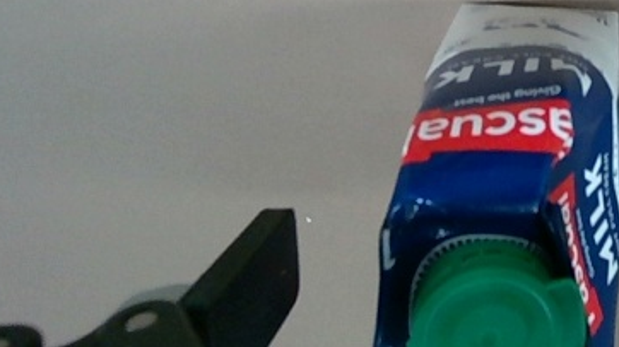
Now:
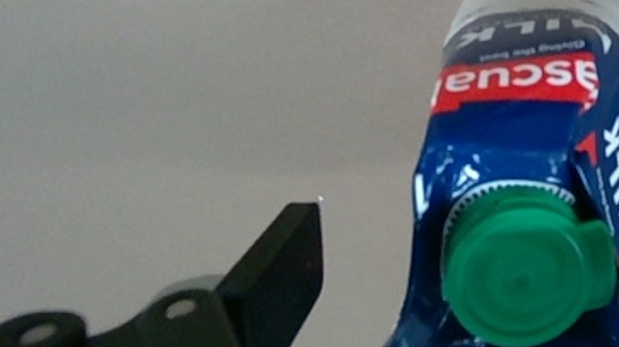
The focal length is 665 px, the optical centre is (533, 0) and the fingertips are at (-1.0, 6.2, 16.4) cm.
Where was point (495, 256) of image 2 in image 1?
[462, 314]
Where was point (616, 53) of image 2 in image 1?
[596, 93]
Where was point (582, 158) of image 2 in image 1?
[553, 210]
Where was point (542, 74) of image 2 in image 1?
[516, 122]
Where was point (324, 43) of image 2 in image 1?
[312, 65]
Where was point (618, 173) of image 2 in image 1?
[599, 211]
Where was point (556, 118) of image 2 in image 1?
[528, 170]
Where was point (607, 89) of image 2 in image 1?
[586, 130]
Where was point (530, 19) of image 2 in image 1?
[510, 58]
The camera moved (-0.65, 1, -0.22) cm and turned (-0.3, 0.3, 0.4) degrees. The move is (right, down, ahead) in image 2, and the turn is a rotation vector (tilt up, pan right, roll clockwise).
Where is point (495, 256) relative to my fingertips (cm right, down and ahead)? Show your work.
Same point in image 1: (462, 314)
Lens distortion: small
Without the rotation = (462, 314) rotated by (0.3, -0.3, -0.4) degrees = (461, 310)
Disparity in y = 310 - 256 = 54 px
Pixels from centre = 310 - 0 = 310 px
Depth = (focal length * move down - pixels from centre * move ahead) / disparity = (665 * 1 - 310 * (-0.22)) / 54 = (665 - (-68.2)) / 54 = 733.2 / 54 = 13.6 cm
Right of the camera = (x - centre x) * depth / focal length = (495 - 533) * 13.6 / 665 = -0.8 cm
Down from the camera = (y - centre y) * depth / focal length = (256 - 0) * 13.6 / 665 = 5.2 cm
Offset = (right, down, depth) - fingertips = (-0.8, 5.2, 13.6) - (-1.0, 6.2, 16.4) = (0.2, -1.0, -2.8) cm
Is that point where the fingertips would close? maybe
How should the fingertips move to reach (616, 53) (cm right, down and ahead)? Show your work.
Same point in image 1: (596, 93)
Lens distortion: small
Without the rotation = (596, 93) rotated by (0.3, -0.3, -0.4) degrees = (593, 89)
Disparity in y = 89 - 53 = 36 px
Pixels from centre = 89 - 0 = 89 px
Depth = (focal length * move down - pixels from centre * move ahead) / disparity = (665 * 1 - 89 * (-0.22)) / 36 = (665 - (-19.58)) / 36 = 684.58 / 36 = 19.0 cm
Right of the camera = (x - centre x) * depth / focal length = (616 - 533) * 19.0 / 665 = 2.4 cm
Down from the camera = (y - centre y) * depth / focal length = (53 - 0) * 19.0 / 665 = 1.5 cm
Offset = (right, down, depth) - fingertips = (2.4, 1.5, 19.0) - (-1.0, 6.2, 16.4) = (3.4, -4.7, 2.6) cm
Is that point where the fingertips would close? no
